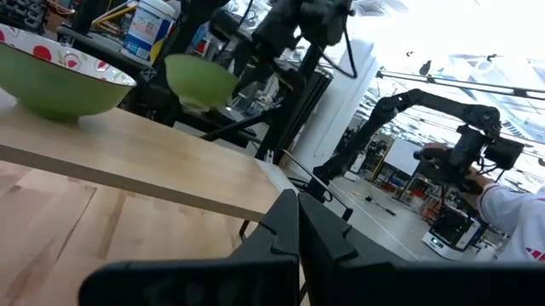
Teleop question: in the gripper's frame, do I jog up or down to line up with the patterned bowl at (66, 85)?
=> up
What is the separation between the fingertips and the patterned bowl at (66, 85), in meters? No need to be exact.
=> about 0.26m
